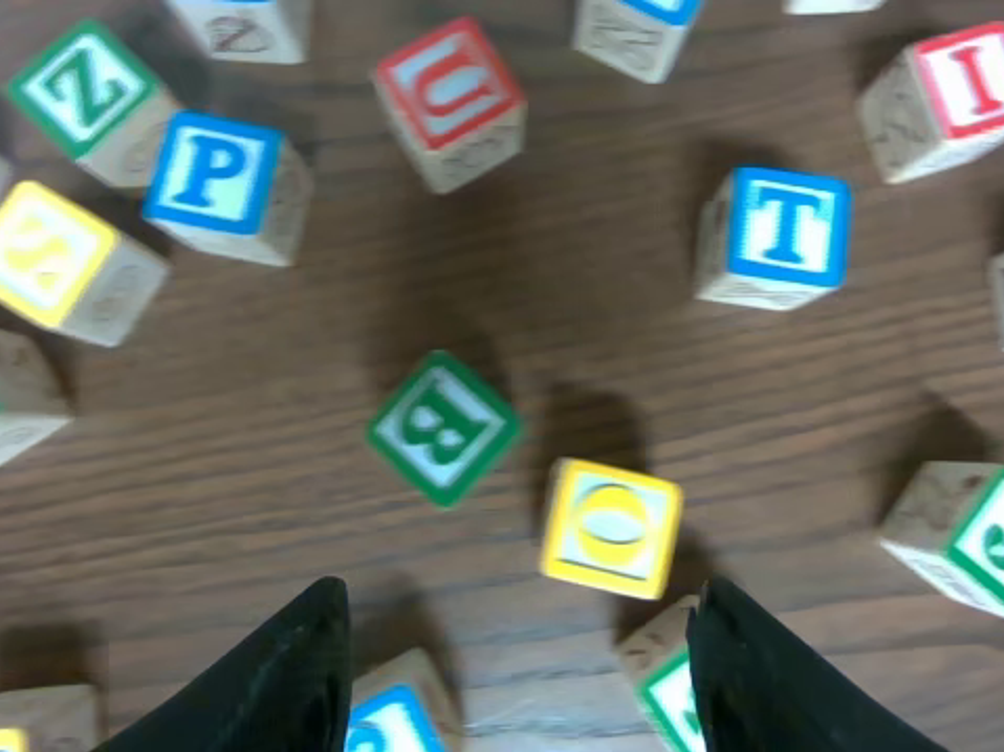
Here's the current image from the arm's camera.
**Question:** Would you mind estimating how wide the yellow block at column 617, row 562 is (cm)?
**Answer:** 3.1 cm.

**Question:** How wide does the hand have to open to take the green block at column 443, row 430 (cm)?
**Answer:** 3.0 cm.

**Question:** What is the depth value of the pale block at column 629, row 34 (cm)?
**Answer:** 19.4 cm.

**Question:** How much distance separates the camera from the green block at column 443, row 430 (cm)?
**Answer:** 17.0 cm.

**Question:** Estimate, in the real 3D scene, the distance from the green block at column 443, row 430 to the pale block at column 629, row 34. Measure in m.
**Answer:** 0.125 m.

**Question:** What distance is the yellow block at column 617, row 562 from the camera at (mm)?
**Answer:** 168 mm.

